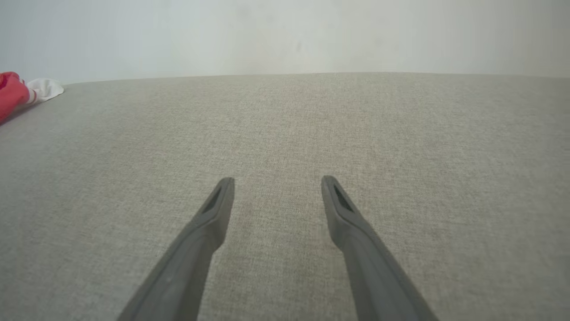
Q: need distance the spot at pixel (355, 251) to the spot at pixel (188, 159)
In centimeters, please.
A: 14 cm
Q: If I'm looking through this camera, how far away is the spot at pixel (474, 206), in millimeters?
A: 123 mm
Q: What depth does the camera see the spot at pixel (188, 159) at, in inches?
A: 7 in
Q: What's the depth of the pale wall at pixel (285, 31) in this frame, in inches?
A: 17 in
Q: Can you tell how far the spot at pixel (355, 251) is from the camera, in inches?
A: 3 in
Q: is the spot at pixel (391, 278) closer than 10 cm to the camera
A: yep
